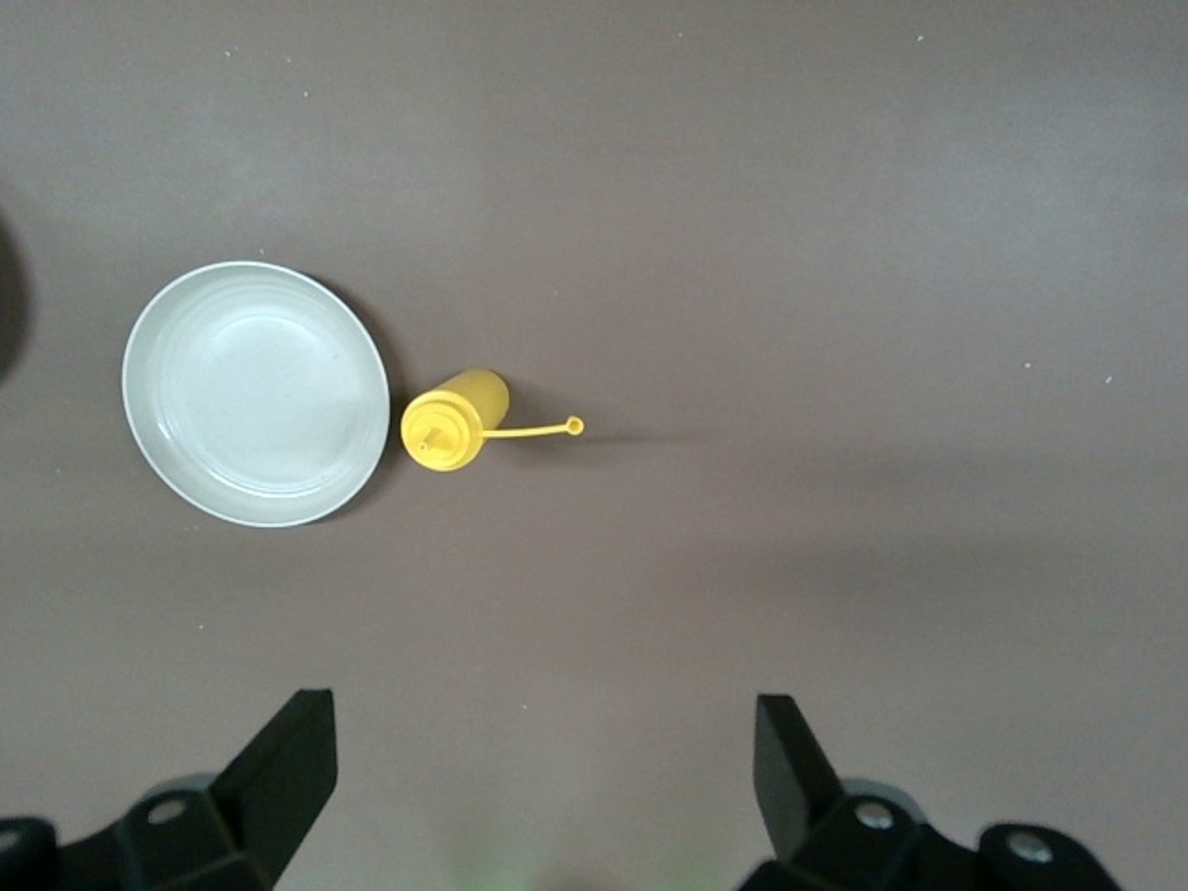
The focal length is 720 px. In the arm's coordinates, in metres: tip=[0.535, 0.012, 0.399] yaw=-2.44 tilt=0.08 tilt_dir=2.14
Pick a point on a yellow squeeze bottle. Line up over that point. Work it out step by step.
Yellow squeeze bottle: at (451, 418)
Going straight down, the gripper lands at: (584, 427)
Gap right in the image ≈ -0.071 m
Gap up in the image ≈ 0.030 m
Image right, in the arm's axes = (cos(yaw), sin(yaw)) = (cos(-2.44), sin(-2.44)) = (-0.764, -0.645)
Image up, in the arm's axes = (-sin(yaw), cos(yaw)) = (0.645, -0.764)
Move = gap right · image right + gap up · image up = -0.071 · (-0.764, -0.645) + 0.030 · (0.645, -0.764) = (0.074, 0.023) m
Goal = tip + move = (0.535, 0.012) + (0.074, 0.023) = (0.609, 0.035) m
Distance to move = √(0.074² + 0.023²) = 0.077 m
Lined up already (within 0.02 m)? 0.077 ≥ 0.02, so no
